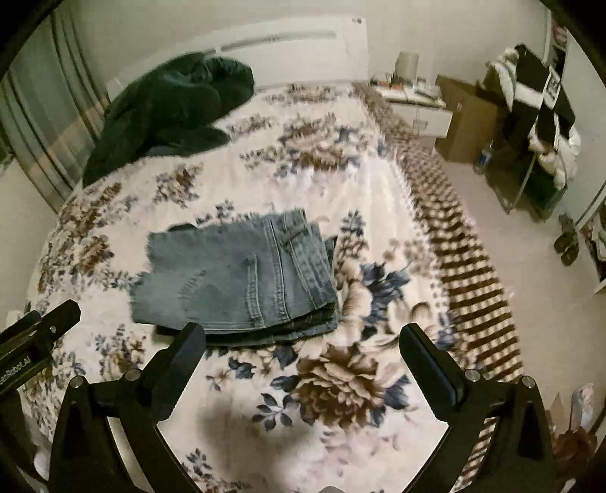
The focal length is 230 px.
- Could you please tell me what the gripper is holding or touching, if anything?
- The gripper does not appear to be holding anything, as its jaws are open and empty.
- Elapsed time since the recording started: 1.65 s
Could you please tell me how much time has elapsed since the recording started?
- The elapsed time since the recording started is 1.65 s.
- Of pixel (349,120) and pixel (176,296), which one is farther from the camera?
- pixel (349,120)
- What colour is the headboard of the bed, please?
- The headboard is white.
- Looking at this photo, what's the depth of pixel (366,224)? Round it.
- 20 in
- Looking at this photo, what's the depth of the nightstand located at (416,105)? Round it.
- 41 in
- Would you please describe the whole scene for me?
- This is a bedroom seen from above a bed with a floral cover, with folded denim lying on it and a dark, bulky piece of fabric near the headboard. To the right of the bed are a small white cabinet with items on top, a brown box and a chair piled with clothes. A curtain hangs on the left, and the open black jaws of a gripper are in the foreground.
